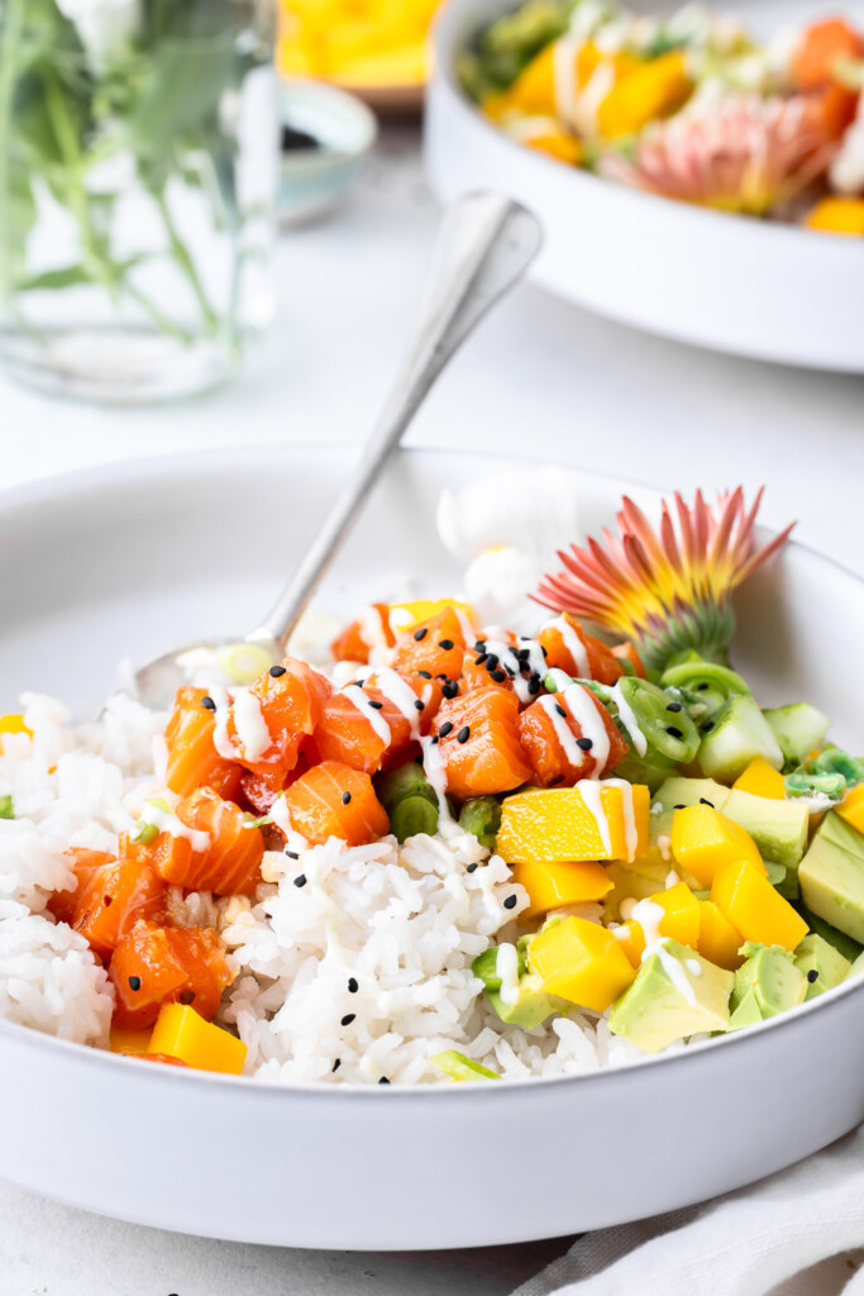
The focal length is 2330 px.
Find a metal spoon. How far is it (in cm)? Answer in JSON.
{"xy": [442, 329], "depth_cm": 57.5}
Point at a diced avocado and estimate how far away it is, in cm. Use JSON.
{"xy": [672, 997], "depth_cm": 41.5}
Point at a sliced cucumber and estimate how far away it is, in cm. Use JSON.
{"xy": [736, 739], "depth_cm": 46.6}
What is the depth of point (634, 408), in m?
0.681
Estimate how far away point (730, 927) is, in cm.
43.0
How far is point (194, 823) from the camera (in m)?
0.444
